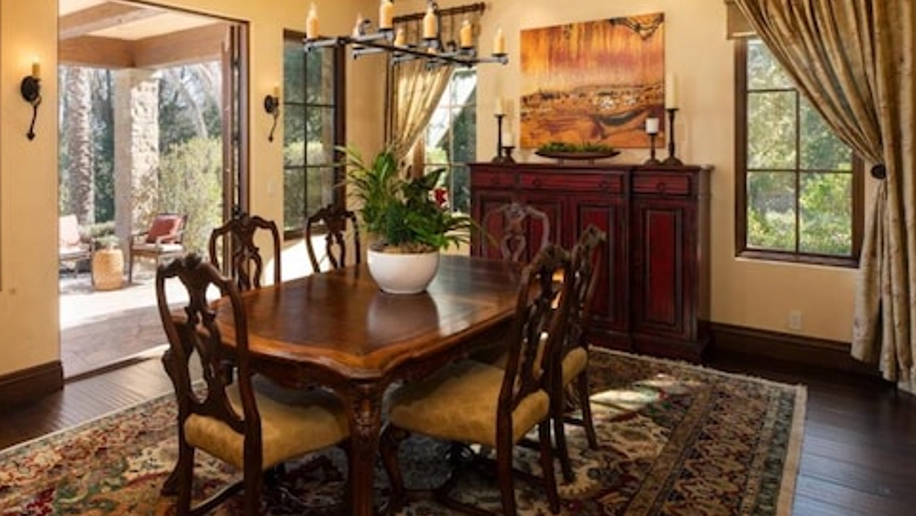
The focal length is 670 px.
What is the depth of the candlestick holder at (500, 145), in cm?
524.2
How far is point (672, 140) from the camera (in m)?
4.54
